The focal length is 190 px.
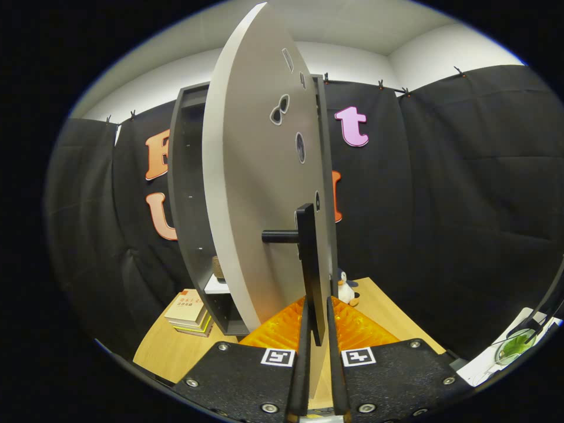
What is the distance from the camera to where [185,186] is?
13.30 inches

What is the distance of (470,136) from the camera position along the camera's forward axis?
1.444ft

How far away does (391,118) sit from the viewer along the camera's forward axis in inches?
28.48

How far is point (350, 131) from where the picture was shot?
746 mm

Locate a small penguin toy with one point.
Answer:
(346, 289)

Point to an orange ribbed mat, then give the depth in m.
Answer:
(356, 329), 0.077 m

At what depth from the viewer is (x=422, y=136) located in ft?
2.239

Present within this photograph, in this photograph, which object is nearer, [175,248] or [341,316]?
[341,316]

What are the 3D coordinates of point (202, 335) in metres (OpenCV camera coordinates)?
(-0.240, 0.374, 0.384)

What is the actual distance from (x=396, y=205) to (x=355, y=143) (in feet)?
1.258

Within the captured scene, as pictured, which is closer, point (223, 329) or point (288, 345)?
point (288, 345)

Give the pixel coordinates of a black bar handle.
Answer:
[308, 258]

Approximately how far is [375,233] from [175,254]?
0.885 metres

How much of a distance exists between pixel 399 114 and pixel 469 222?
684 millimetres

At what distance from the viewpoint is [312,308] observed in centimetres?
10.9

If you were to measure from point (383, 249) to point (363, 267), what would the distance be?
136 mm

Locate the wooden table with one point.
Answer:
[166,352]

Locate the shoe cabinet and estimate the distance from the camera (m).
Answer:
[186, 194], 0.340 m

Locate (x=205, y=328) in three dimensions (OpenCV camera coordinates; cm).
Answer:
(-22.7, 35.2, 40.3)

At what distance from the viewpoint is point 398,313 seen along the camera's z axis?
36.4cm

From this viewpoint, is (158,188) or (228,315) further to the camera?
(158,188)

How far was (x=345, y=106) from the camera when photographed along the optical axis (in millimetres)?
737
